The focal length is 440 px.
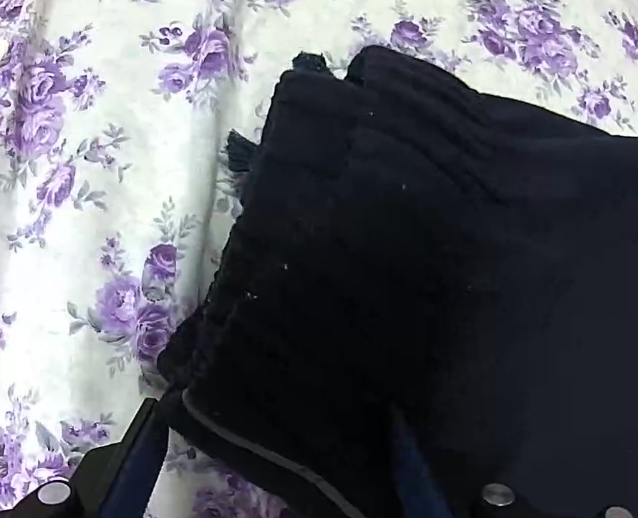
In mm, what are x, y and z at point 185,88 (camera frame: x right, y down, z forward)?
(-51, -69, 160)

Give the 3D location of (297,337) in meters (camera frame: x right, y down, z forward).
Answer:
(-0.006, 0.021, 0.118)

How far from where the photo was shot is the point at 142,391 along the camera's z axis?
13.9 centimetres

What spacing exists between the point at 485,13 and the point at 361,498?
0.226 m

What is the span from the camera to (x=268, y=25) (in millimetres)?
173

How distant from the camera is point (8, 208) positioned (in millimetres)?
143

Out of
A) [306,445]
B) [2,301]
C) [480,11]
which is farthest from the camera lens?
[480,11]

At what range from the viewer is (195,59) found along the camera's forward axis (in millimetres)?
163

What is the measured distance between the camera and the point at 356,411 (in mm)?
117

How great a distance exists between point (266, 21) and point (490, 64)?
0.346 ft

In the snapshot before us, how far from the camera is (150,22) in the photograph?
0.164m

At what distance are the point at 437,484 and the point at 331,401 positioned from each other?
42 mm

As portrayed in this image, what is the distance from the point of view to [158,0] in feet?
0.548

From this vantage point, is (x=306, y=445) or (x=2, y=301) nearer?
(x=306, y=445)

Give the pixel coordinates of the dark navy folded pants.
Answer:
(455, 294)

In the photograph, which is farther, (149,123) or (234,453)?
(149,123)

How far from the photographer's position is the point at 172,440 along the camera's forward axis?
0.137 meters

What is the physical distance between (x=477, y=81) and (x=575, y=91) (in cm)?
6.2
